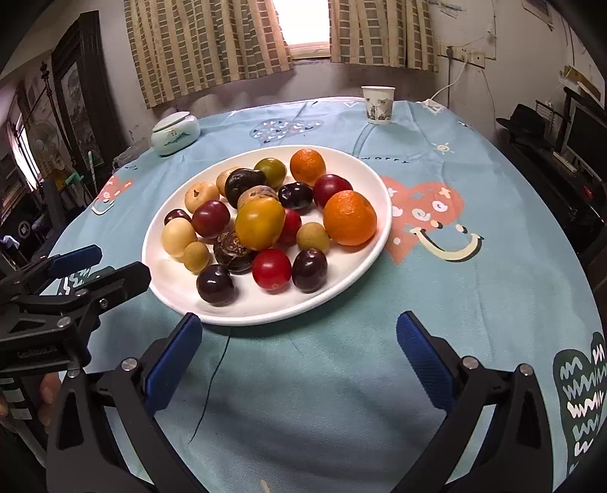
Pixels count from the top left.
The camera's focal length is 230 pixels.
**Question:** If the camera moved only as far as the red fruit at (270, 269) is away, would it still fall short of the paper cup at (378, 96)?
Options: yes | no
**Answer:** yes

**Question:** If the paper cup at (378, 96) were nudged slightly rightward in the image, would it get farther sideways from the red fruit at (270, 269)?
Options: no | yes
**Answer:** yes

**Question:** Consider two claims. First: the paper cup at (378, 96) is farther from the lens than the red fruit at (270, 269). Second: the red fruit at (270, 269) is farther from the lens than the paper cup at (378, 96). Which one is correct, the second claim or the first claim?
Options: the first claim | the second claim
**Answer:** the first claim

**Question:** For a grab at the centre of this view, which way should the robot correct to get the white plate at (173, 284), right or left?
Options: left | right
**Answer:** left

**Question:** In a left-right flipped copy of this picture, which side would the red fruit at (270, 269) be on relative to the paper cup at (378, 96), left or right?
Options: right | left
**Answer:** right

